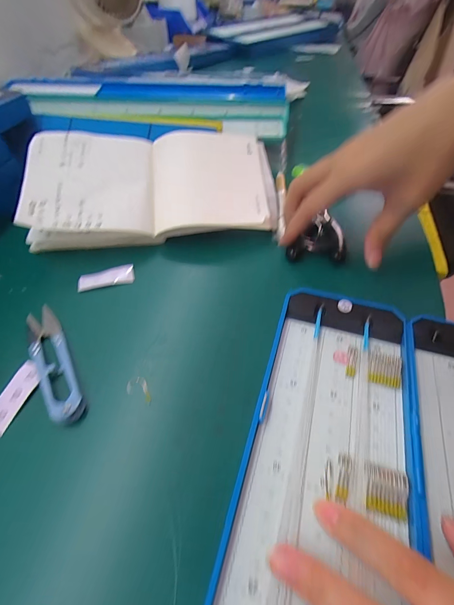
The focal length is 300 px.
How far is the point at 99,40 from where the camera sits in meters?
0.664

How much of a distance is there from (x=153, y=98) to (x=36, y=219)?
0.325 meters

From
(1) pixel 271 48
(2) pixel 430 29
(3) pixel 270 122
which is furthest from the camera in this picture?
(2) pixel 430 29

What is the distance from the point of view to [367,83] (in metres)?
1.293

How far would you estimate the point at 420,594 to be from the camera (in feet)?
0.374

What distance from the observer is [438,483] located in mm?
159

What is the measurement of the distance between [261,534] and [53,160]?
0.353m

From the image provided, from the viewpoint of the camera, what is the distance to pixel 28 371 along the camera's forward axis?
206 millimetres

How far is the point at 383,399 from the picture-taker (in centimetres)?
18.8

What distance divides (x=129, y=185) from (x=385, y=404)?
11.74 inches

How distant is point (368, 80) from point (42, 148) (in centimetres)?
148.7

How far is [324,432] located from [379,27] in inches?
57.68

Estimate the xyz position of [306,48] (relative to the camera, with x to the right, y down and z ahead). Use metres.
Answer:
(0.234, -0.745, 0.883)

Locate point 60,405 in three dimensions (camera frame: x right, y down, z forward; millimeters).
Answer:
(-103, 63, 186)

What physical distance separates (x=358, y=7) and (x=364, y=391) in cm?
150.5

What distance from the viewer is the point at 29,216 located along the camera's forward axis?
0.856 feet

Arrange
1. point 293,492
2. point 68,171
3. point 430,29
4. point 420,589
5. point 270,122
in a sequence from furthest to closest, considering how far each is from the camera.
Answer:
1. point 430,29
2. point 270,122
3. point 68,171
4. point 293,492
5. point 420,589

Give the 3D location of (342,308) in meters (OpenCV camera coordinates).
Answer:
(0.088, 0.005, 0.230)

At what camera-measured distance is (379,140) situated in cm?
19.8

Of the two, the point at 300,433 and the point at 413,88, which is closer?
the point at 300,433

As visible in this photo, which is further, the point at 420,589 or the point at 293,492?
the point at 293,492

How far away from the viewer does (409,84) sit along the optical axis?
1238 mm
